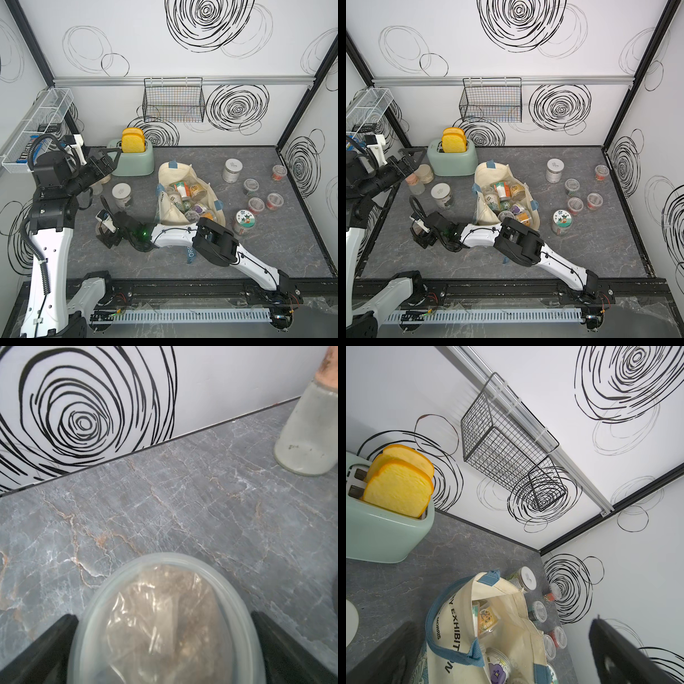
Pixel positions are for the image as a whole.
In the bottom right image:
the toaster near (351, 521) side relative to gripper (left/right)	Left.
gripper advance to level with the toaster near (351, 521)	8.9 in.
